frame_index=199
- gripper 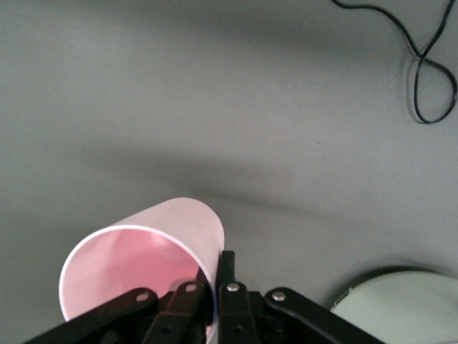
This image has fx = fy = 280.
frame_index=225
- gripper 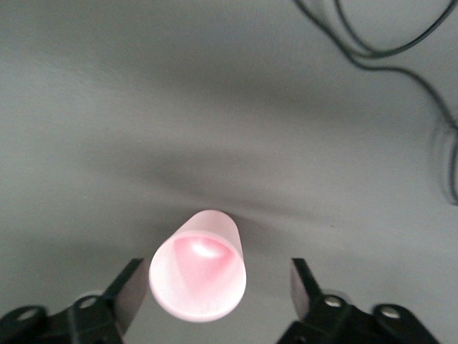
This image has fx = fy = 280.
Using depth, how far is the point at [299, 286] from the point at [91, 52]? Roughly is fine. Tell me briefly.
Approximately 270 mm.
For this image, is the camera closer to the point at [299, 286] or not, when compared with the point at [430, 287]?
Yes.
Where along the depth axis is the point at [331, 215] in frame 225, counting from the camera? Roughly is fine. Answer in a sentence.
It's 273 mm away.
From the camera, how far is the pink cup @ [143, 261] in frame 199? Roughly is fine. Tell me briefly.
Estimated at 204 mm.
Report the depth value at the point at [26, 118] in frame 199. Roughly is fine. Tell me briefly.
374 mm, roughly.
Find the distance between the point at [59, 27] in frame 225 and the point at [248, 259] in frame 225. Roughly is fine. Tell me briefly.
Approximately 289 mm.
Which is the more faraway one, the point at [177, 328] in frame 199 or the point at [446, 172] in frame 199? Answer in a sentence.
The point at [446, 172] in frame 199 is further away.
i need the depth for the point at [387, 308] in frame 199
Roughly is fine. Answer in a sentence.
The camera is 310 mm from the point at [387, 308] in frame 199.
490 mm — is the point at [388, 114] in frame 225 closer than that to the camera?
Yes.
